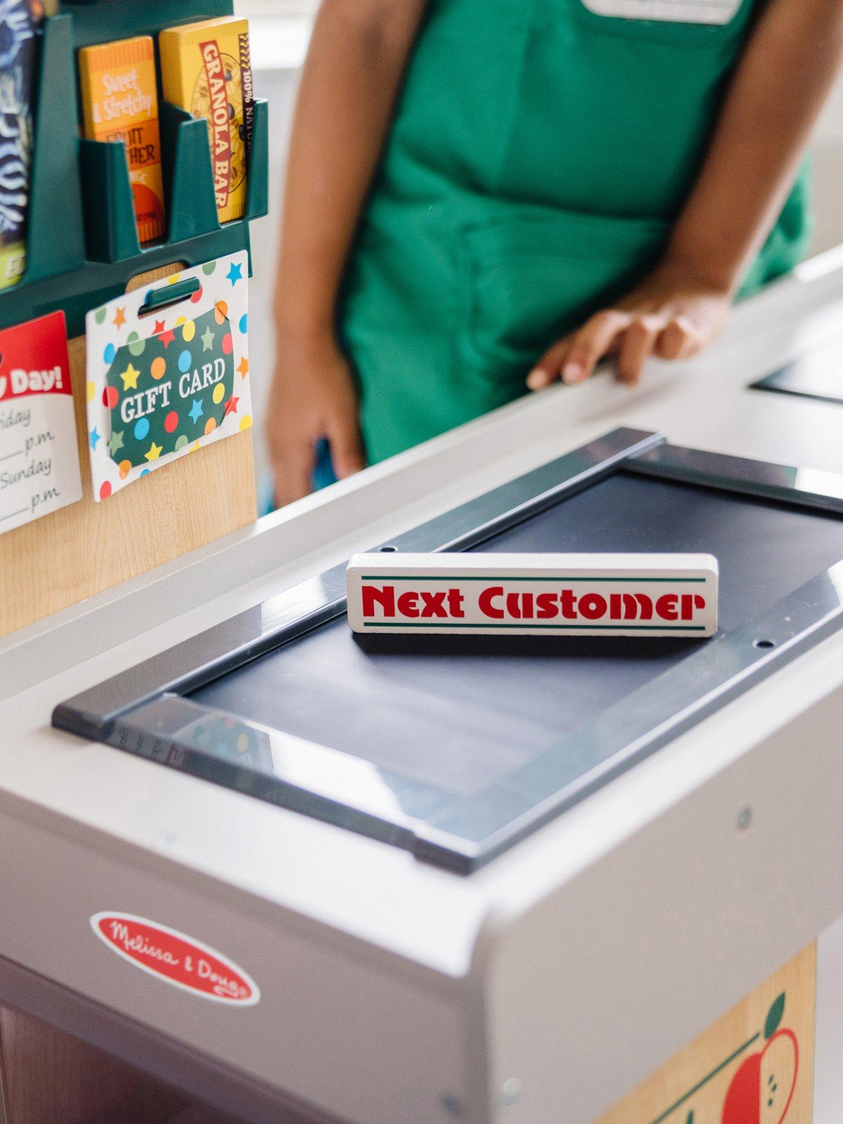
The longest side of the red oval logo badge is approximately 7.9 cm.
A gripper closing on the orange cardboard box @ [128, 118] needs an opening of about 3.5 cm.
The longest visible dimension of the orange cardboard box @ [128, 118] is 9.5 cm.
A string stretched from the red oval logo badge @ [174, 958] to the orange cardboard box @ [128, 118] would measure 39.6 cm.
